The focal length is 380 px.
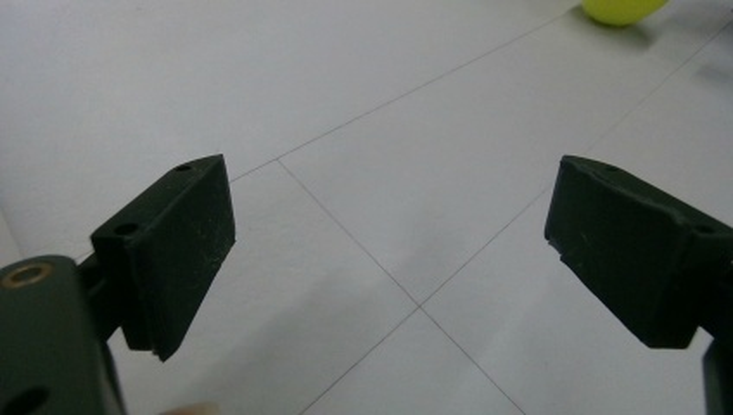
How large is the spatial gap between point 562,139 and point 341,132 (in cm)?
12.3

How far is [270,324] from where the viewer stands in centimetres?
13.0

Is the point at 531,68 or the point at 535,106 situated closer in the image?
the point at 535,106

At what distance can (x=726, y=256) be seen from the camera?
61 millimetres

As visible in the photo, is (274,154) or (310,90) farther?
(310,90)

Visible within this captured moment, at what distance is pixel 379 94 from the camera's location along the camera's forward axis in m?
0.211

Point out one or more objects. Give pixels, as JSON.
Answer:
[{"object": "ball", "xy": [624, 12]}]

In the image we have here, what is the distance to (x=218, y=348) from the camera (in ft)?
0.405

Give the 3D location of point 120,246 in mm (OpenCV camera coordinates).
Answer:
(-40, 6, 61)

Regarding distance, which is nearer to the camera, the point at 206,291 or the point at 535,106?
the point at 206,291

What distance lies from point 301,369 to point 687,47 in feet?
1.219

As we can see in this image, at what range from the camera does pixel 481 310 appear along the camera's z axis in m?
0.141

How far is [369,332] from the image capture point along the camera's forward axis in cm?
13.1

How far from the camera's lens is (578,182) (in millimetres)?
85

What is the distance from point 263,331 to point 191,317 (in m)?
0.055

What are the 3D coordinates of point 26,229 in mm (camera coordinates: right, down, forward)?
(-128, 8, 140)

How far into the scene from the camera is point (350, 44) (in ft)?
0.784

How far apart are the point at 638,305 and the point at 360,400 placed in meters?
0.084
